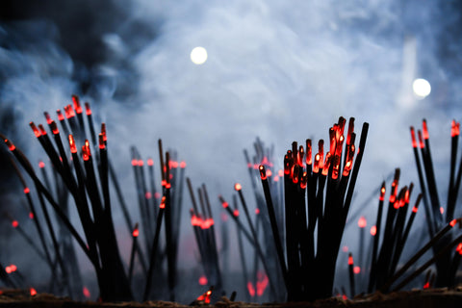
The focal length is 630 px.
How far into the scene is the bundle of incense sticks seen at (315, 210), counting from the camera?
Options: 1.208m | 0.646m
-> 0.646m
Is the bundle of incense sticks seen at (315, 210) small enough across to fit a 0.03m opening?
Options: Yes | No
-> No
